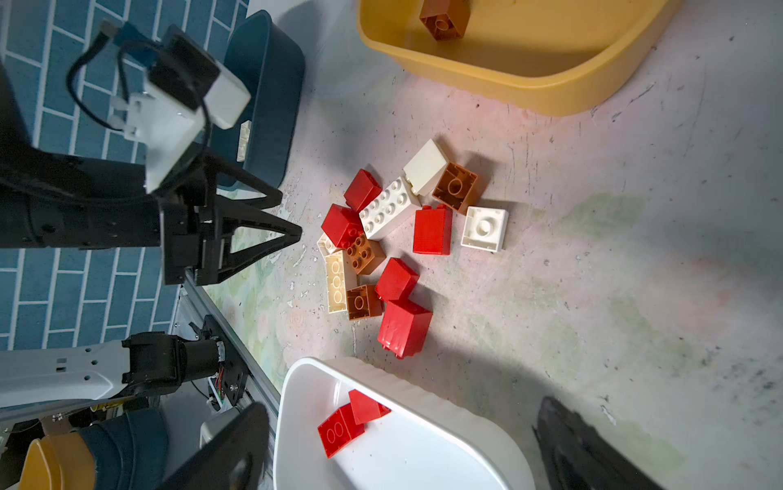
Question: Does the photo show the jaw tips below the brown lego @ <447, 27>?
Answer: Yes

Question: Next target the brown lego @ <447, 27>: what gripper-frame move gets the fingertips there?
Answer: Right 0.047m, up 0.148m, forward 0.254m

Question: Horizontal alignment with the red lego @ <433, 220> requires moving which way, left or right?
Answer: Right

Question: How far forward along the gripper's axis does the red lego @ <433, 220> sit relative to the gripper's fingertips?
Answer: 0.176m

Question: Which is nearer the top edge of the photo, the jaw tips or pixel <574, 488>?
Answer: The jaw tips

